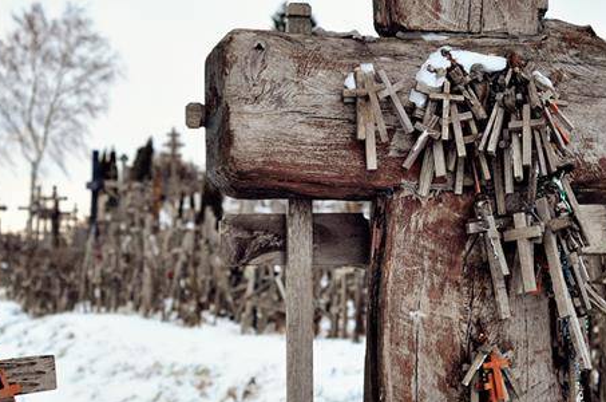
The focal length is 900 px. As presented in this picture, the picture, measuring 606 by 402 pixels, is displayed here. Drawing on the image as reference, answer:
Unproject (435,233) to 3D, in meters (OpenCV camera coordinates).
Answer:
(0.51, 0.13, 3.44)

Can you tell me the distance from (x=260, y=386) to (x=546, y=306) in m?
6.60

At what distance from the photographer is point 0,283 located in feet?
72.9

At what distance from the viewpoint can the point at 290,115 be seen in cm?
334

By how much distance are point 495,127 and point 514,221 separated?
0.37 meters

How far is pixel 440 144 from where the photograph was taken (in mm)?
3398

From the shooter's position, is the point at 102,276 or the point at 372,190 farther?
the point at 102,276

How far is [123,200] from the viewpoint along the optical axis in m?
19.1

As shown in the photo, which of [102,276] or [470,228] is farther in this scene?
[102,276]

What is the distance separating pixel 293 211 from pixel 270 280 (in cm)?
1021

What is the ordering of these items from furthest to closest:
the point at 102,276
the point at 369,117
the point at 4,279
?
the point at 4,279
the point at 102,276
the point at 369,117

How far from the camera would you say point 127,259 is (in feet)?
53.6

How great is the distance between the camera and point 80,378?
38.2 feet

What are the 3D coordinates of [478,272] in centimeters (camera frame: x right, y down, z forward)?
(68, 28, 348)

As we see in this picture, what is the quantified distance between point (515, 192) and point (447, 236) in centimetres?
34

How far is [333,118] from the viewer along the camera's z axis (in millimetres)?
3388

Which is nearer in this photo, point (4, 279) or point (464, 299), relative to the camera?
point (464, 299)

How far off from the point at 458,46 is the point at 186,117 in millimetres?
1105

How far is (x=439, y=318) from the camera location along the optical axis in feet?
11.2

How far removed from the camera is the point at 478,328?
3.46m

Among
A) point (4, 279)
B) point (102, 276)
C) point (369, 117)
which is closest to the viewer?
point (369, 117)

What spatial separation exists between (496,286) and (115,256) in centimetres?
1364

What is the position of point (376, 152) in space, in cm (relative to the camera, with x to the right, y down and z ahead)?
(28, -19, 341)
